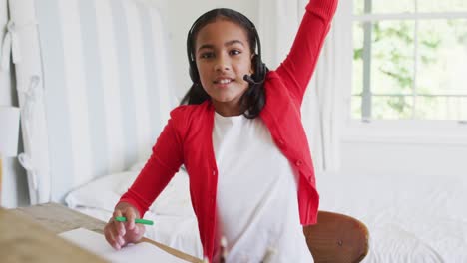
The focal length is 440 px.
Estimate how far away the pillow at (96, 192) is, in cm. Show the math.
Edge pixels: (64, 200), (138, 173)
Real size: about 31.8 cm
Apparent size = sqrt((138 - 64)^2 + (200 - 173)^2) = 79 px
Distance = focal length * real size / apparent size = 440 * 31.8 / 79 = 177.1 cm
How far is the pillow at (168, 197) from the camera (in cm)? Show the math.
Edge pixels: (117, 192), (189, 189)
Real size: about 30.3 cm
Apparent size = sqrt((189 - 117)^2 + (192 - 189)^2) = 72 px
Distance = focal length * real size / apparent size = 440 * 30.3 / 72 = 185.2 cm
